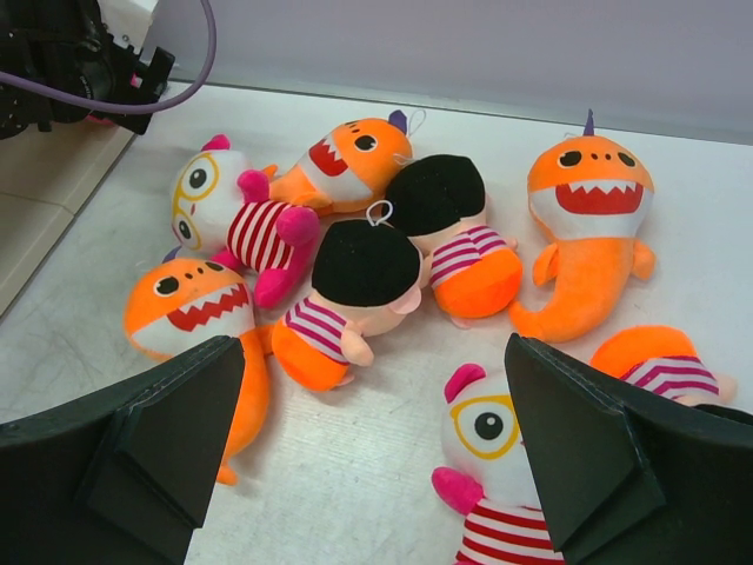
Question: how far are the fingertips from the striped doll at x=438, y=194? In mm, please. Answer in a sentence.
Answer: Right now, the striped doll at x=438, y=194 is 326 mm from the gripper tips.

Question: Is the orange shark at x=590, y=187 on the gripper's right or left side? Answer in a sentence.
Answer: Aligning the TCP with the orange shark at x=590, y=187 requires a shift to the right.

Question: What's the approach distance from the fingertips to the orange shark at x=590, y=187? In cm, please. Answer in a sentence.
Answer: In the gripper's forward direction, the gap from the tips to the orange shark at x=590, y=187 measures 25.8 cm.

